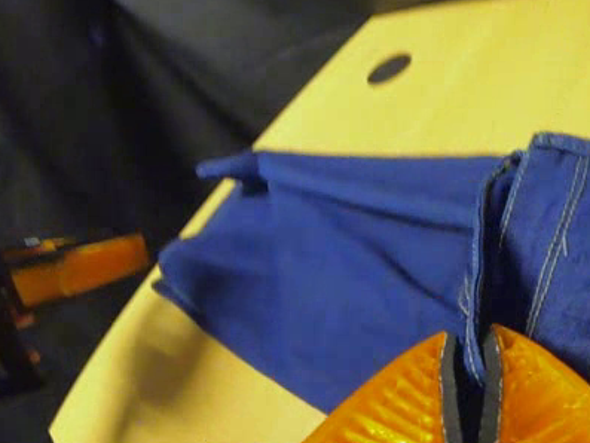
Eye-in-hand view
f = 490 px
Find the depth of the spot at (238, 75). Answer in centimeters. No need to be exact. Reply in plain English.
The spot at (238, 75) sits 82 centimeters from the camera.
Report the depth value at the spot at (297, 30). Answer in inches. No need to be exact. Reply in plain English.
From where the picture was taken, the spot at (297, 30) is about 26 inches away.
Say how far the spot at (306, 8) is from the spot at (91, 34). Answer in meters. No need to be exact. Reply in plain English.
The 3D distance between the spot at (306, 8) and the spot at (91, 34) comes to 0.56 meters.
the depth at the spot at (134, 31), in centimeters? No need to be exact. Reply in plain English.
The estimated depth of the spot at (134, 31) from the camera is 86 centimeters.
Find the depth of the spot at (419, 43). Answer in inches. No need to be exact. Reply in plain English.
The depth of the spot at (419, 43) is 18 inches.
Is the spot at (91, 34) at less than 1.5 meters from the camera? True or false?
True.
